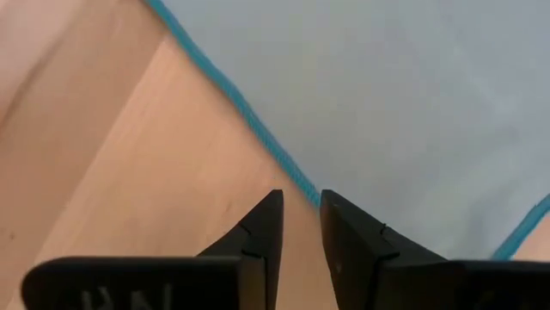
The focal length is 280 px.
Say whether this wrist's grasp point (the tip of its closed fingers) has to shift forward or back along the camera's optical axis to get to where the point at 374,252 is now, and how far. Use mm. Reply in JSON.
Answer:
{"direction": "back", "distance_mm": 48}

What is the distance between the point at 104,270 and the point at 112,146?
11.5 cm

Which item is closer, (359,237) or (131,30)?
(359,237)

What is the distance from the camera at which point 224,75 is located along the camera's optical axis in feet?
0.460

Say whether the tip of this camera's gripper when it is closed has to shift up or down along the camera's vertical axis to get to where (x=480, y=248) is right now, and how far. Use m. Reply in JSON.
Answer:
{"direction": "down", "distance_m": 0.022}

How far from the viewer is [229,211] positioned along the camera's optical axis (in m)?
0.127

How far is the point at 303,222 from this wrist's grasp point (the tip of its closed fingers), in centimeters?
2.0

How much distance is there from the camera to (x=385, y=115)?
0.453 feet

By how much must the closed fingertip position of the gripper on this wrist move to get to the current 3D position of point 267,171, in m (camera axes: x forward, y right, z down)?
(0.021, -0.015, -0.013)

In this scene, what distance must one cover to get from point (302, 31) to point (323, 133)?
57 mm

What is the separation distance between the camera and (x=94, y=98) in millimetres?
137

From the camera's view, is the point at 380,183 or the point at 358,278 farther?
the point at 380,183

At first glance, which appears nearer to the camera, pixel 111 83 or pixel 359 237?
pixel 359 237

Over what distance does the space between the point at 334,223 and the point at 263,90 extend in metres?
0.080

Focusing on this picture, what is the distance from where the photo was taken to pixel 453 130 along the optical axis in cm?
13.7

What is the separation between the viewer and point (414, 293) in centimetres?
4.6

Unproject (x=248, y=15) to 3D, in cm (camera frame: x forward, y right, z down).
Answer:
(14.8, -1.5, -7.6)

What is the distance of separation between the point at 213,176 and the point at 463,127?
12.5 centimetres

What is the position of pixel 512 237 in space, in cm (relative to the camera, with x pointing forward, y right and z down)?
(12.7, 10.9, 3.7)

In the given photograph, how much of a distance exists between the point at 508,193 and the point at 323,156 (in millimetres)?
90

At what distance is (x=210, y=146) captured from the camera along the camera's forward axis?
133mm

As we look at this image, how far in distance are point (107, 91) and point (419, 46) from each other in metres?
0.162

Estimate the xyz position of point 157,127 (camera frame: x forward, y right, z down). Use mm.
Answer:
(135, -58, -15)

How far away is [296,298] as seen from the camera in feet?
0.394

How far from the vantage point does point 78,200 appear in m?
0.127
